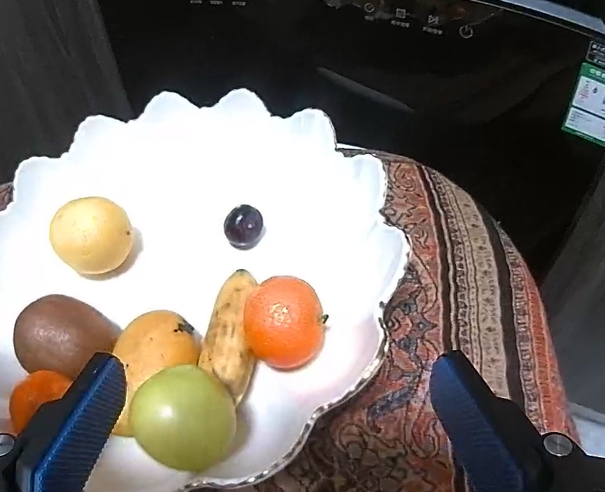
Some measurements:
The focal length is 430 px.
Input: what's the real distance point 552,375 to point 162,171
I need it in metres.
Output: Just about 0.31 m.
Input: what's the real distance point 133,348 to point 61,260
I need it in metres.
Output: Just about 0.12 m.
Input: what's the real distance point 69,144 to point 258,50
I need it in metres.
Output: Just about 0.33 m.
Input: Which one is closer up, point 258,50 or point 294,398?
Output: point 294,398
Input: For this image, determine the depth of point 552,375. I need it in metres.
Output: It's about 0.23 m away.
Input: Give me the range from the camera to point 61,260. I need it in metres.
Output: Looks like 0.28 m.
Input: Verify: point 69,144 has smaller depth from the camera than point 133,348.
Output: no
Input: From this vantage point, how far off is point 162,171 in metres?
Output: Estimated at 0.32 m.
